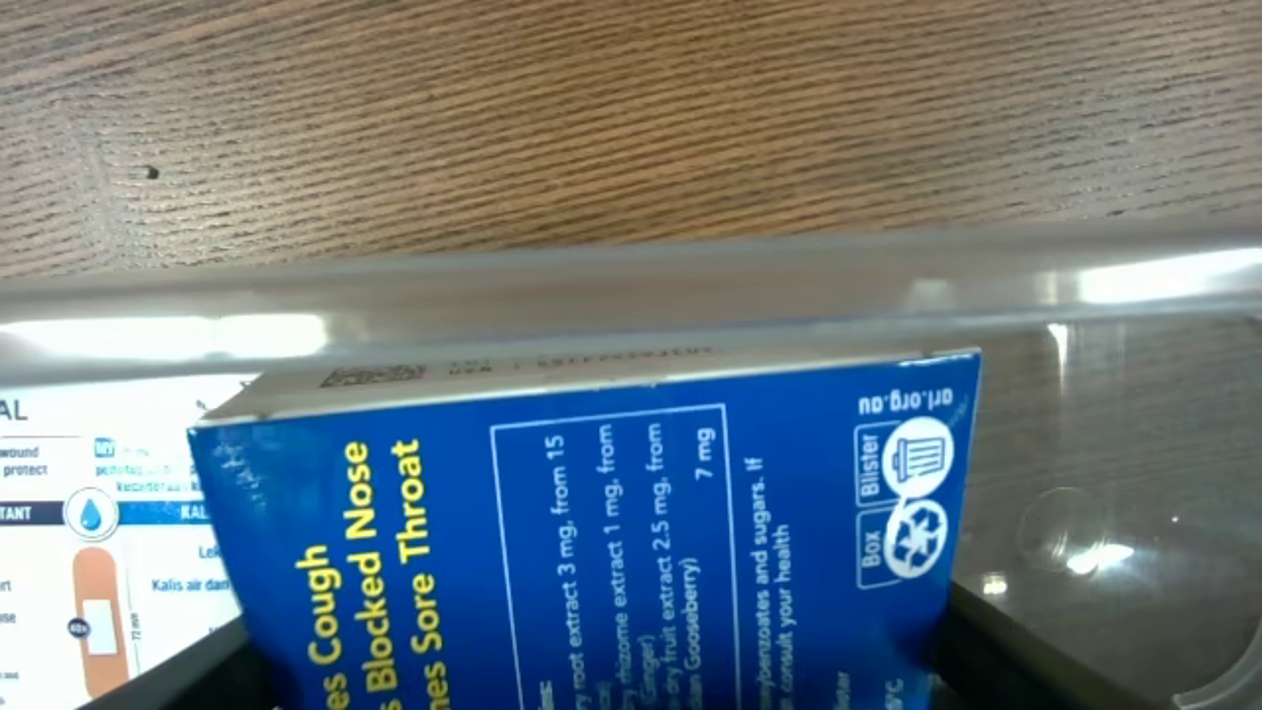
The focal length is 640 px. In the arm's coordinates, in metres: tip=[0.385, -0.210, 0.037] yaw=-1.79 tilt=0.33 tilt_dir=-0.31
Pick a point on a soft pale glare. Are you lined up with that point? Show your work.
Soft pale glare: at (1176, 277)
Going straight down, the gripper lands at: (626, 583)
Error right in the picture ≈ 0.122 m
Error up in the picture ≈ 0.048 m
Picture right, in the arm's axes = (cos(yaw), sin(yaw)) = (cos(-1.79), sin(-1.79)) = (-0.217, -0.976)
Picture up, in the arm's axes = (-sin(yaw), cos(yaw)) = (0.976, -0.217)
Move = error right × picture right + error up × picture up = 0.122 × (-0.217, -0.976) + 0.048 × (0.976, -0.217) = (0.020, -0.129) m
Goal = tip + move = (0.385, -0.210) + (0.020, -0.129) = (0.405, -0.339) m
Length of the move = √(0.020² + (-0.129)²) = 0.131 m
Lined up (within 0.02 m)? 0.131 ≥ 0.02, so no
